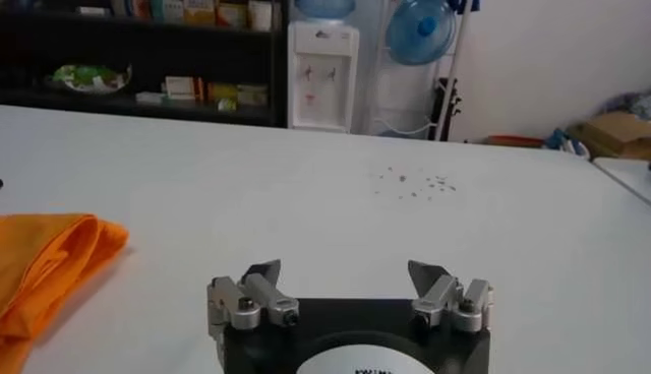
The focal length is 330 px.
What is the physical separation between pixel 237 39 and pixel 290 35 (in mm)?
483

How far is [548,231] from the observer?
391mm

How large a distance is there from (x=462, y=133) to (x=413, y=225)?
175.8cm

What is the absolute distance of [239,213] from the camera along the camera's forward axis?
0.381m

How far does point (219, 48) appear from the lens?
1732 mm

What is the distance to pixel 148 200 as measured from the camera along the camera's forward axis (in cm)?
39.0

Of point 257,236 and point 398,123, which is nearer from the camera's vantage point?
point 257,236

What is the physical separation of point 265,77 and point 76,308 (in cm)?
169.0

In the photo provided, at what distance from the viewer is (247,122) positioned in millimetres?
1676

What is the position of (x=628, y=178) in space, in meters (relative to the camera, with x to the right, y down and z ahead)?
(0.466, -0.016, 0.516)

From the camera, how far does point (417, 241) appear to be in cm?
36.0

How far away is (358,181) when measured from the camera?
0.461 metres

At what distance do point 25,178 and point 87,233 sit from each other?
0.236 m

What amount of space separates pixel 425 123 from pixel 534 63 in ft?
2.063

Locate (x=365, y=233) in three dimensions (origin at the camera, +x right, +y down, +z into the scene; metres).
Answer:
(0.040, 0.049, 0.366)

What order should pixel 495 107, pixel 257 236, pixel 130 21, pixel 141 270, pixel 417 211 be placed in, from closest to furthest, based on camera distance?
pixel 141 270, pixel 257 236, pixel 417 211, pixel 130 21, pixel 495 107

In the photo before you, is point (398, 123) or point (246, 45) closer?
point (246, 45)

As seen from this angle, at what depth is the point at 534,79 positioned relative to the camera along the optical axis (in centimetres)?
179.0

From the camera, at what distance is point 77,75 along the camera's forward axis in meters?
1.611

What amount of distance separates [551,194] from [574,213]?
0.149 feet

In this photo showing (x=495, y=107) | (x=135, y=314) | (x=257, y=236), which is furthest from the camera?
(x=495, y=107)

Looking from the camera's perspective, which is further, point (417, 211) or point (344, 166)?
point (344, 166)

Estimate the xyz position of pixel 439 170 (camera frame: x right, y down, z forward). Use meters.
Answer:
(0.168, -0.028, 0.507)
